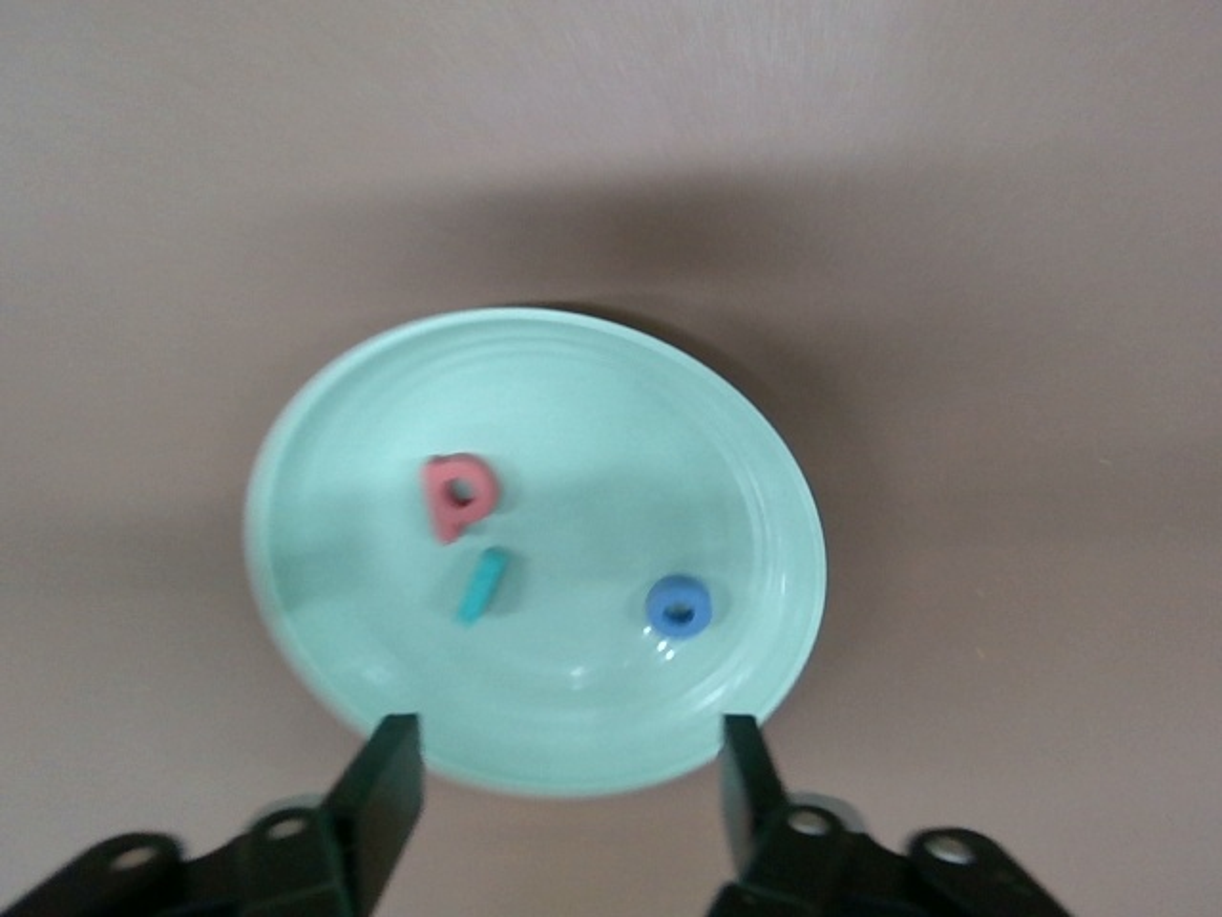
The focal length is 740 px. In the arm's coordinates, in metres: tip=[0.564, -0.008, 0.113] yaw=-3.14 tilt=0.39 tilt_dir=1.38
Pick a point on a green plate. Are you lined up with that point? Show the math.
Green plate: at (638, 469)
Spot straight below the gripper: (611, 497)
Offset right in the image ≈ 0.010 m
Offset up in the image ≈ 0.012 m
Image right, in the arm's axes = (cos(yaw), sin(yaw)) = (cos(-3.14), sin(-3.14)) = (-1.000, -0.002)
Image up, in the arm's axes = (-sin(yaw), cos(yaw)) = (0.002, -1.000)
Move = offset right × image right + offset up × image up = 0.010 × (-1.000, -0.002) + 0.012 × (0.002, -1.000) = (-0.010, -0.012) m
New position = tip + move = (0.564, -0.008) + (-0.010, -0.012) = (0.554, -0.020) m
Length of the move = √((-0.010)² + (-0.012)²) = 0.016 m
Lined up (within 0.02 m)? 0.016 < 0.02, so yes
